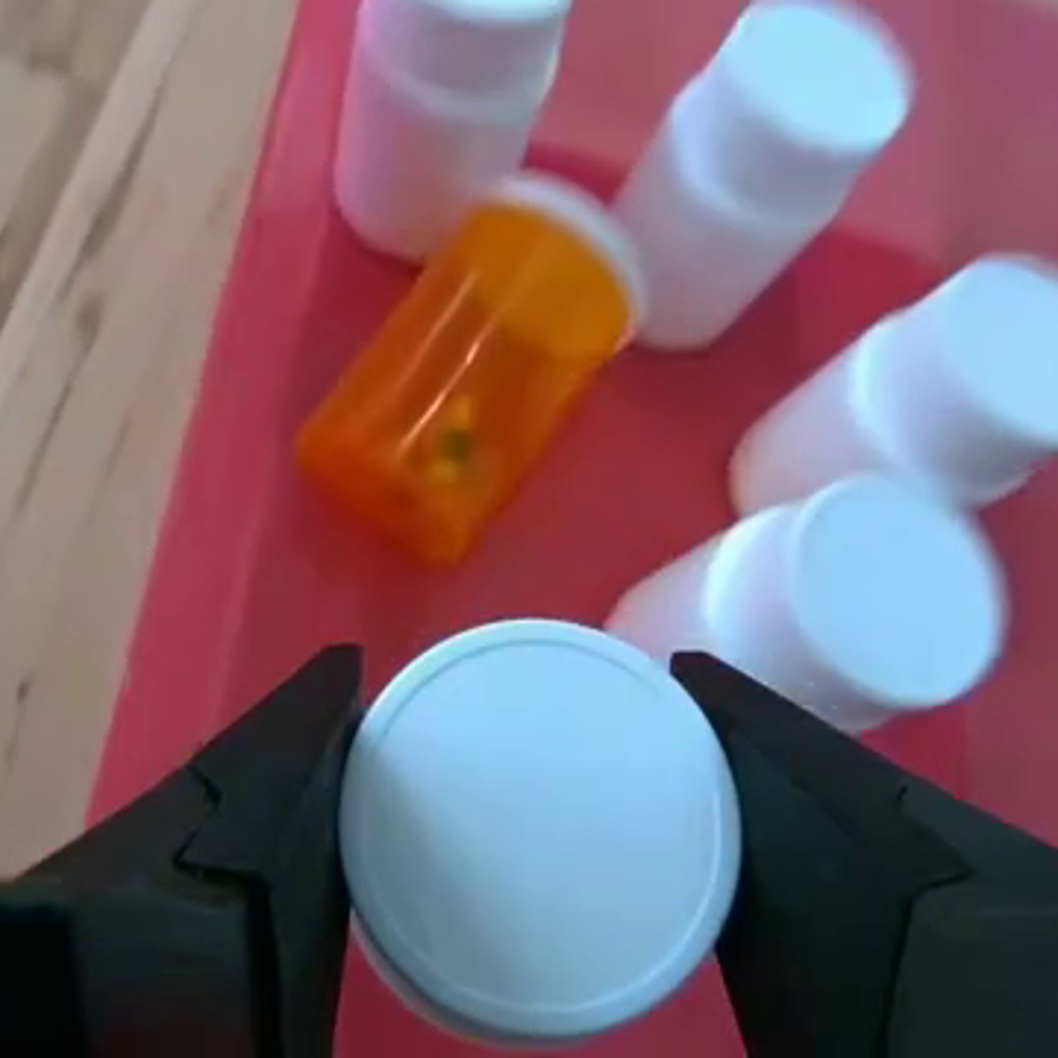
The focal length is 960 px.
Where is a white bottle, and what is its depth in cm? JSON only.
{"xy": [786, 113], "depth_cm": 16.8}
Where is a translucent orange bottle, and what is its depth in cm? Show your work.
Position in the image: (427, 430)
Opposite edges: (362, 518), (599, 207)
Size in pixels = sqrt((599 - 362)^2 + (518 - 207)^2) = 391 px
True size ≈ 7.5 cm
Distance = focal length * true size / size in pixels = 960 * 7.5 / 391 = 18.4 cm
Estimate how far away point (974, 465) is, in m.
0.16
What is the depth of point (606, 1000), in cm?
7.6
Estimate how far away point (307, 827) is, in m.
0.07
